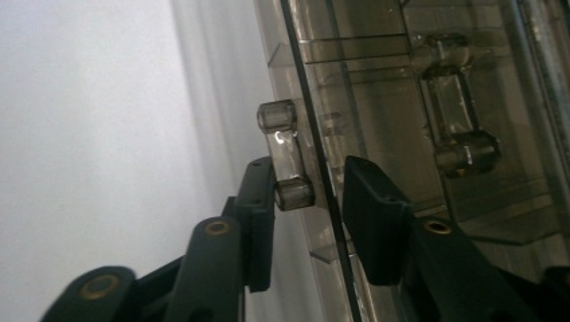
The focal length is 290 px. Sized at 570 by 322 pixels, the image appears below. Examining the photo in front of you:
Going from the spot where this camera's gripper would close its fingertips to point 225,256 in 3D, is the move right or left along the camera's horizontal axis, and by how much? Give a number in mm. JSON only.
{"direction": "left", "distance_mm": 21}

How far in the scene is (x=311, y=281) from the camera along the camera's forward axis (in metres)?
0.144

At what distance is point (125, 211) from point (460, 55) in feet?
0.442

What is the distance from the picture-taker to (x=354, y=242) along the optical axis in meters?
0.086

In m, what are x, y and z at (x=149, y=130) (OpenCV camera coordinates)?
(-0.062, -0.014, 0.134)

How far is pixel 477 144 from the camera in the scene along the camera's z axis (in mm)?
68

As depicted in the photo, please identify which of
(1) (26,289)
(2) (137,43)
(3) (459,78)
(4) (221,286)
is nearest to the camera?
(4) (221,286)

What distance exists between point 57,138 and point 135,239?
0.054 metres

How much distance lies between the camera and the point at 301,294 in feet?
0.466

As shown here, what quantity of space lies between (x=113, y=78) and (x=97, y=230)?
0.223ft

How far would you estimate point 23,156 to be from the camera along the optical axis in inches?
4.72

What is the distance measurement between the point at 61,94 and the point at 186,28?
0.063 metres

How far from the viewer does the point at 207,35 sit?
14.7 cm

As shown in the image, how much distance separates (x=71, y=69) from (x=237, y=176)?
0.087 meters

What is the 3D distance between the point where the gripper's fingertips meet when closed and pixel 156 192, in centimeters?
6.9

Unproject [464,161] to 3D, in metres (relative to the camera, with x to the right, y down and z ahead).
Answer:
(0.041, 0.000, 0.065)

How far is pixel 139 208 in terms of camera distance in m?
0.129

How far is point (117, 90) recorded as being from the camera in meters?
0.133

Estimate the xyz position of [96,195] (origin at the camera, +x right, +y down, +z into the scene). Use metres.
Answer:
(-0.081, 0.015, 0.125)

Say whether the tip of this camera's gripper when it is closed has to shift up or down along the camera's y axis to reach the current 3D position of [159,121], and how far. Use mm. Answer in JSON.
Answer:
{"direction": "up", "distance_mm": 25}

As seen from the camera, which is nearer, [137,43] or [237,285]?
[237,285]

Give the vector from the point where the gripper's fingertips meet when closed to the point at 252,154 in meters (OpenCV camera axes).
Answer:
(-0.025, -0.009, 0.032)

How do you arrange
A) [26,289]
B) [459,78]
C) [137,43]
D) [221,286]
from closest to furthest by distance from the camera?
[221,286]
[459,78]
[26,289]
[137,43]

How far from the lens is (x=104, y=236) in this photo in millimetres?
124

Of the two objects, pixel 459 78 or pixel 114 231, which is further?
pixel 114 231

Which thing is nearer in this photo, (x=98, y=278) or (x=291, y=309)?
(x=98, y=278)
